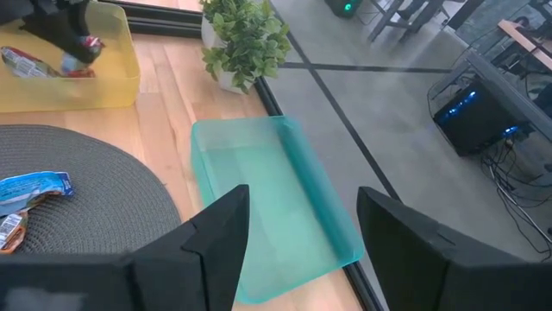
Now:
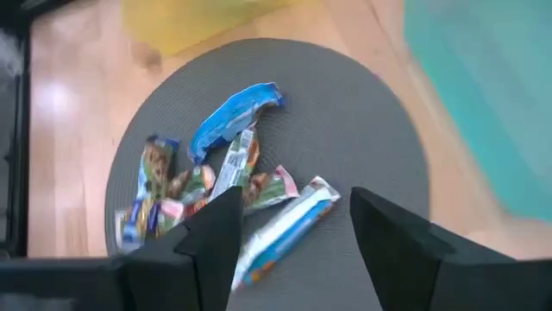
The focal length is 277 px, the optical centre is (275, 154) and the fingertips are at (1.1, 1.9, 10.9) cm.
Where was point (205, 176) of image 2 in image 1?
out of view
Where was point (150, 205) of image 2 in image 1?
out of view
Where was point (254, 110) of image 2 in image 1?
[32, 195]
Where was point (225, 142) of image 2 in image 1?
out of view
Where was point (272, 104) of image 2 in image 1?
[57, 192]
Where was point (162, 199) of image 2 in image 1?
out of view
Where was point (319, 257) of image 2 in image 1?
out of view
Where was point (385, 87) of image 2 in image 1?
[168, 196]
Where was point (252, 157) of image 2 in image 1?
[10, 244]
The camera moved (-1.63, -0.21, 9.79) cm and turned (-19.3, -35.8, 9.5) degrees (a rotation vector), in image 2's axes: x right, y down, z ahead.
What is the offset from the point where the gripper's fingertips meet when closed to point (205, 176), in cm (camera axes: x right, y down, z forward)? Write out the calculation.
Match in image 1: out of view, so can't triangulate
Depth by eye ≈ 30.4 cm
Right of the camera = (x - centre x) · depth / focal length = (205 - 275) · 30.4 / 277 = -7.7 cm
Down from the camera = (y - centre y) · depth / focal length = (176 - 154) · 30.4 / 277 = 2.4 cm
From the fingertips = (right, down, depth) - fingertips = (-7.7, 2.4, 30.4) - (1.1, 1.9, 10.9) = (-8.8, 0.5, 19.5) cm
Between the fingers? no
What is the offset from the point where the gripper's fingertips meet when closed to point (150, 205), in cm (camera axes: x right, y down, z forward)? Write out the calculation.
Match in image 1: out of view, so can't triangulate
Depth by eye ≈ 28.7 cm
Right of the camera = (x - centre x) · depth / focal length = (150 - 275) · 28.7 / 277 = -13.0 cm
Down from the camera = (y - centre y) · depth / focal length = (205 - 154) · 28.7 / 277 = 5.3 cm
From the fingertips = (right, down, depth) - fingertips = (-13.0, 5.3, 28.7) - (1.1, 1.9, 10.9) = (-14.1, 3.4, 17.8) cm
Between the fingers? no
